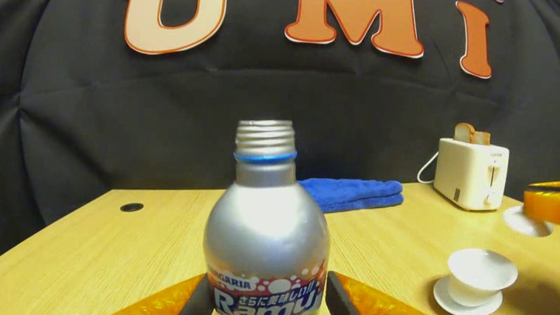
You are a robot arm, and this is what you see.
Looking at this photo, what's the depth of the spot at pixel (x=453, y=197)? Give it in cm. Answer in a sentence.
Looking through the camera, the spot at pixel (x=453, y=197) is about 48.4 cm away.
Would you say the spot at pixel (x=407, y=226) lies more than 80 cm from where the camera is?
Nope.
For my depth test, please say which of the spot at pixel (x=309, y=254) and the spot at pixel (x=172, y=120) is the farther object. Answer in a sentence.
As for the spot at pixel (x=309, y=254) and the spot at pixel (x=172, y=120), the farther away is the spot at pixel (x=172, y=120).
How far does the spot at pixel (x=328, y=77) lie from the point of view of this shot? Give it in cm. Answer in a sentence.
The image puts the spot at pixel (x=328, y=77) at a depth of 51.1 cm.
Quick one: depth of the spot at pixel (x=150, y=118)? Give it in cm. Answer in a sentence.
The estimated depth of the spot at pixel (x=150, y=118) from the camera is 49.9 cm.
